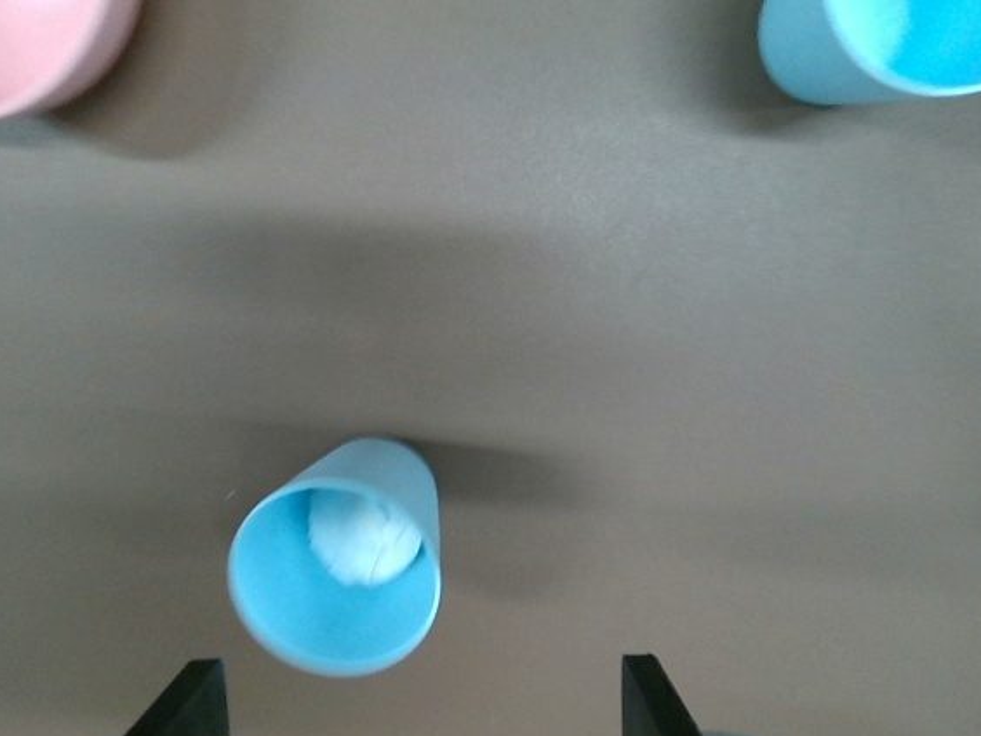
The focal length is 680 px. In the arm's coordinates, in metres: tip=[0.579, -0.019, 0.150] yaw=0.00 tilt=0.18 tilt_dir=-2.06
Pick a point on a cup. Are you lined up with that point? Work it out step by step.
Cup: pixel (827, 51)
Where the gripper would land: (473, 455)
Offset right in the picture: about 0.114 m
Offset up in the picture: about 0.153 m
Picture right, in the arm's axes = (cos(yaw), sin(yaw)) = (cos(0.00), sin(0.00)) = (1.000, 0.000)
Picture up, in the arm's axes = (-sin(yaw), cos(yaw)) = (0.000, 1.000)
Move = offset right * picture right + offset up * picture up = 0.114 * (1.000, 0.000) + 0.153 * (0.000, 1.000) = (0.114, 0.153) m
Target = tip + move = (0.579, -0.019) + (0.114, 0.153) = (0.693, 0.134) m
Length of the move = sqrt(0.114^2 + 0.153^2) = 0.191 m
Lined up (within 0.02 m)? 0.191 >= 0.02, so no
